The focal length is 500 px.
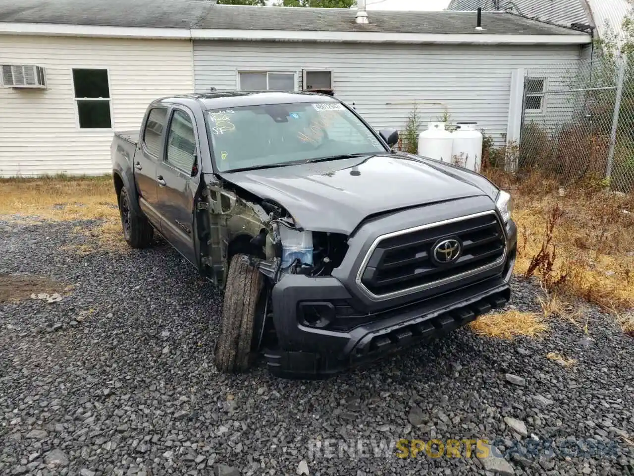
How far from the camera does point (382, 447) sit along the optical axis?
8.30 feet

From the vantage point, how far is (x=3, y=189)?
10539 mm

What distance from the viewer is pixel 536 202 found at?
7902 millimetres

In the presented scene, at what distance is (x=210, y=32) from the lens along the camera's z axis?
11281 millimetres

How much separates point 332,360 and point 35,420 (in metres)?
1.71

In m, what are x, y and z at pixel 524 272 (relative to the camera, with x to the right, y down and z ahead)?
(2.03, 0.34, 4.88)

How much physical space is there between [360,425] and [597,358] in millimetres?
1770

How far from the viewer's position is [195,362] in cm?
338

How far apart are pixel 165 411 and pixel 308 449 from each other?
0.89 metres

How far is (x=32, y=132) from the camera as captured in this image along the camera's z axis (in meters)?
11.8

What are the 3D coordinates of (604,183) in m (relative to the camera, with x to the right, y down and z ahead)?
(4.81, -0.91, 8.34)

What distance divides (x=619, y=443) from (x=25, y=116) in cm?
1297

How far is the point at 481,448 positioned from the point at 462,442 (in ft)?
0.32

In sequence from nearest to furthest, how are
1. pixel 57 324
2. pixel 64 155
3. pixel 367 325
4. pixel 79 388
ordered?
pixel 367 325
pixel 79 388
pixel 57 324
pixel 64 155

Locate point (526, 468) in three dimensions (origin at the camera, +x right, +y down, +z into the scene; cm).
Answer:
(100, 110, 238)

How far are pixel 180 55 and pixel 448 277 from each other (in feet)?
35.3

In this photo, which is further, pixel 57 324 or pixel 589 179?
pixel 589 179

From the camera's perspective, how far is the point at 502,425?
105 inches

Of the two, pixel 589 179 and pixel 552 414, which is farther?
pixel 589 179

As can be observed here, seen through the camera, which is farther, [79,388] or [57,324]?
[57,324]

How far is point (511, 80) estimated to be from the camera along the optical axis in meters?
12.8

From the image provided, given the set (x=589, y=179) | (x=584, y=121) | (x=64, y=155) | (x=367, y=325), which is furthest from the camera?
(x=64, y=155)

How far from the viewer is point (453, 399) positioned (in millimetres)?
2902
